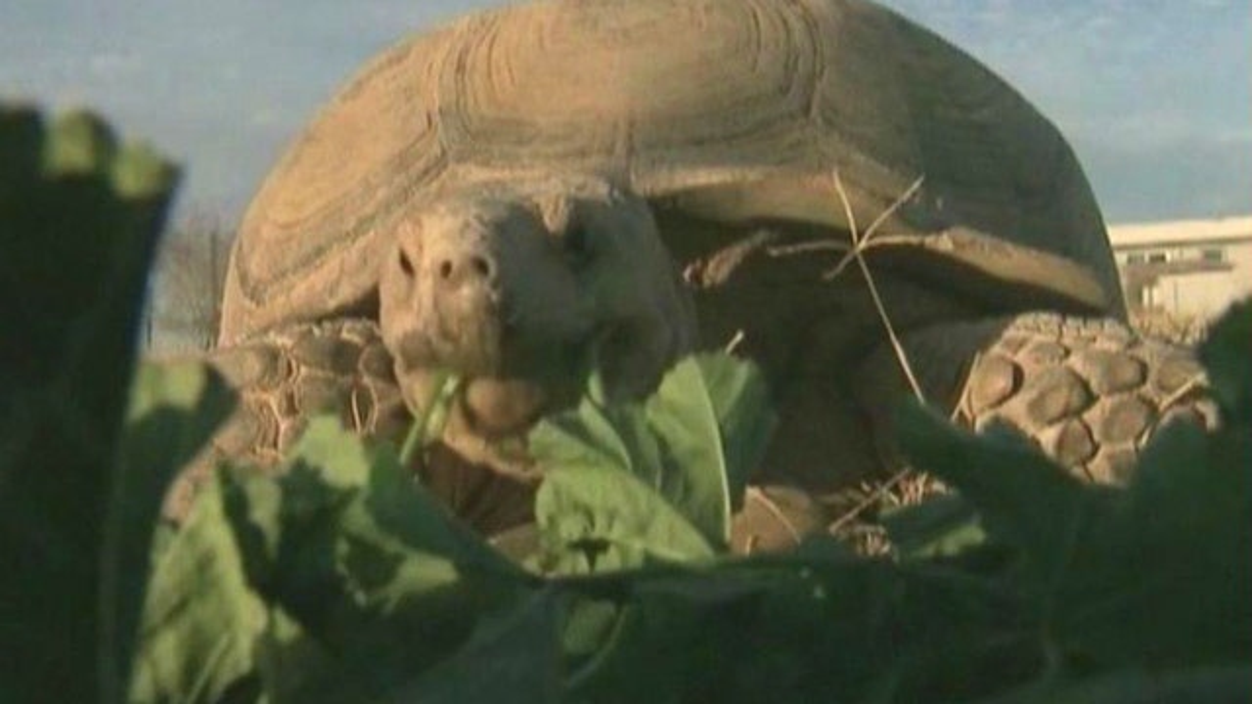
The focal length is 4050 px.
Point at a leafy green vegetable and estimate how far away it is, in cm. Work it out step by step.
Location: (652, 470)
Edge pixels: (544, 540), (765, 392)
Apparent span = √((765 - 544)² + (540 - 392)²) = 266 px
Real span ≈ 7.5 cm
Distance from the camera = focal length · real span / apparent span = 4050 · 7.5 / 266 = 114.2 cm
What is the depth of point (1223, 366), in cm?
103.9
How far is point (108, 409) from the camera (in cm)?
98.9
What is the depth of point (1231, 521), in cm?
103.2
